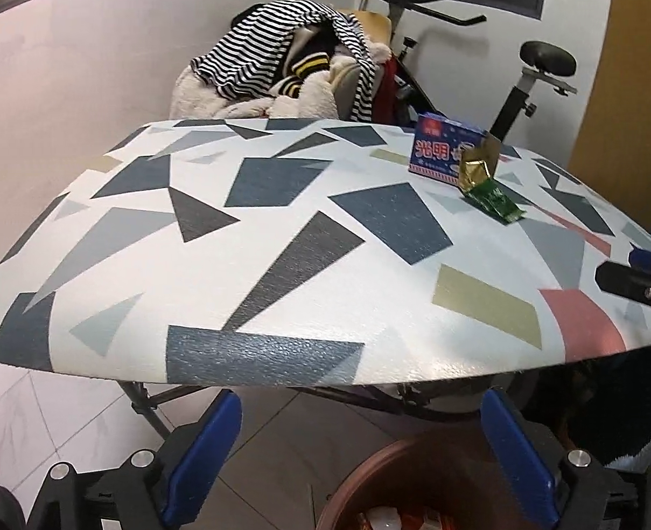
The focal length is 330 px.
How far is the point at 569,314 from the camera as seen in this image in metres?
0.21

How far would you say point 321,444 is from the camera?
0.60 meters

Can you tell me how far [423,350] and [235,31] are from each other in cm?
109.1

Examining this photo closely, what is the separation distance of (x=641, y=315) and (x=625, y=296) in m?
0.17

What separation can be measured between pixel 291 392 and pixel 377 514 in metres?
0.39

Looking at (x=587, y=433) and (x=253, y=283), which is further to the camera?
(x=587, y=433)

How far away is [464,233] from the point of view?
29.7 cm

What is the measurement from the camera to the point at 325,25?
30.81 inches

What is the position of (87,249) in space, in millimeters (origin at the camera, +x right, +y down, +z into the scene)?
(-223, -20, 250)

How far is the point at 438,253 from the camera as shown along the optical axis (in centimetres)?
26.7

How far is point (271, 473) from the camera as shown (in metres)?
0.54

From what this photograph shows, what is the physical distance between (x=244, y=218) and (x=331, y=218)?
80 millimetres

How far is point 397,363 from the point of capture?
0.18 m

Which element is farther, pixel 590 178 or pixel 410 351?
pixel 590 178

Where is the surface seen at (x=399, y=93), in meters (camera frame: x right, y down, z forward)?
(0.271, -0.686, 1.160)

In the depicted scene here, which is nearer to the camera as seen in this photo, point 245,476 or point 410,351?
point 410,351

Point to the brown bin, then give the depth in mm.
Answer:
[469,458], 297 mm

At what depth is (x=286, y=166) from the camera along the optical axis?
402mm
